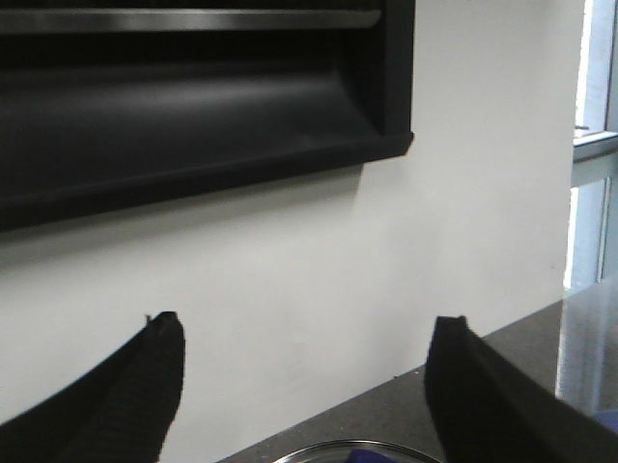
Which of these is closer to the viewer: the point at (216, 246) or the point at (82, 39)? the point at (82, 39)
